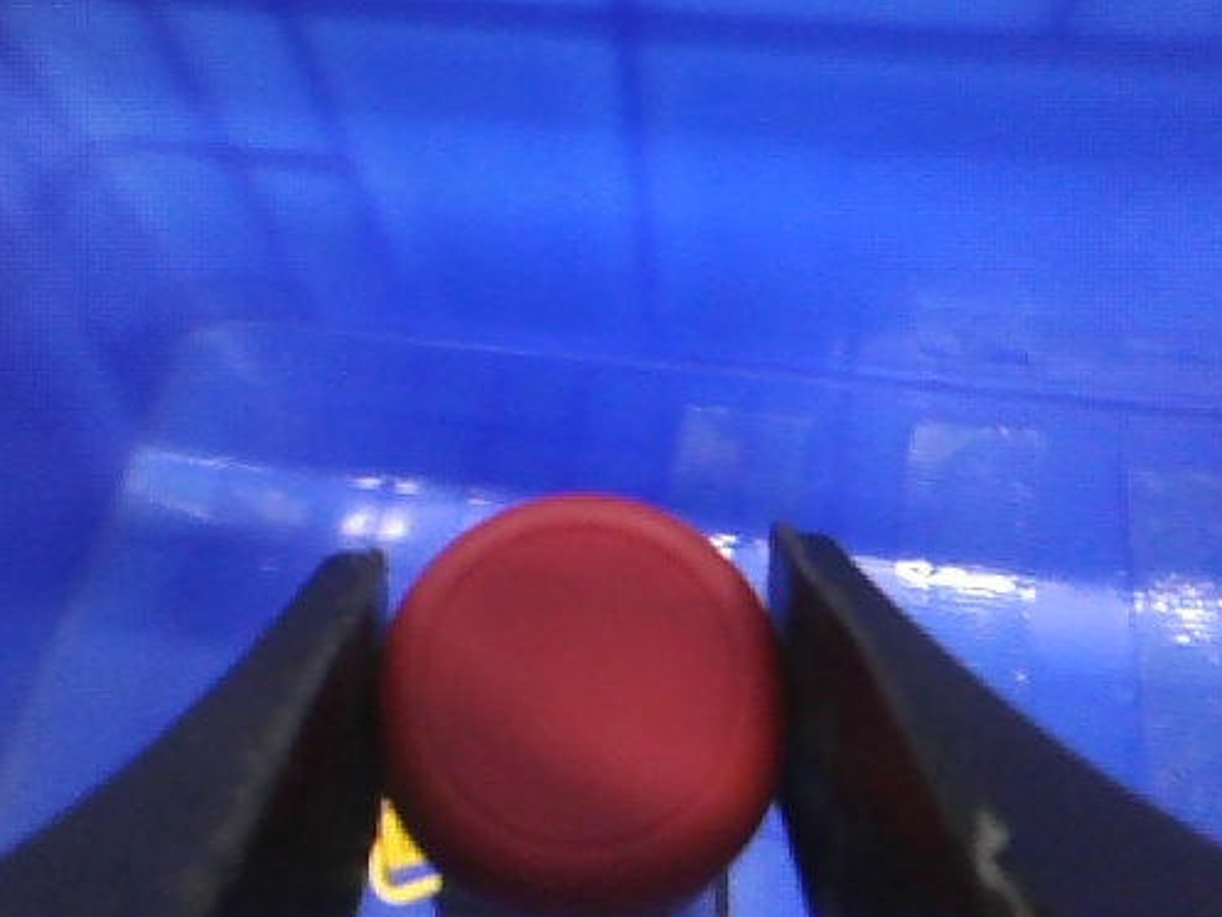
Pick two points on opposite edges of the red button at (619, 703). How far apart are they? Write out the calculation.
Real size ≈ 2.8 cm
Endpoints: (384, 703), (780, 703)
Size in the image = 780 - 384 = 396 px
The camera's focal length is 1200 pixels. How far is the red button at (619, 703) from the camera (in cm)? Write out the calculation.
Distance from the camera = focal length × real size / size in the image = 1200 × 2.8 / 396 = 8.5 cm
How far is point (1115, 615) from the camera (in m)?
0.26
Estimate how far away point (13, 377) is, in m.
0.26
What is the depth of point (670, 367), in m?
0.30
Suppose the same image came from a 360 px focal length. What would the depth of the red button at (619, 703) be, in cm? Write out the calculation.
Distance from the camera = focal length × real size / size in the image = 360 × 2.8 / 396 = 2.5 cm
